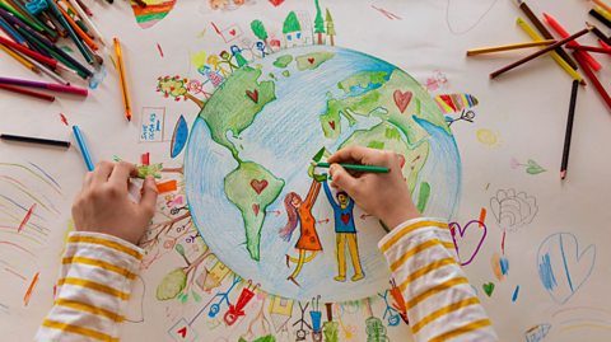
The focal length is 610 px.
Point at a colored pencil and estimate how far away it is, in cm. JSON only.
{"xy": [539, 54], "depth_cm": 99.4}
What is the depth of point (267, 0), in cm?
100.3
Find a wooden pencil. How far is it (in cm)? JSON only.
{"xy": [569, 130], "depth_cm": 96.0}
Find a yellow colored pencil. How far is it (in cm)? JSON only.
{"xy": [508, 47], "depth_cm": 99.8}
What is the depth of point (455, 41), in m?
1.000
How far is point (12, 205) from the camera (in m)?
0.880
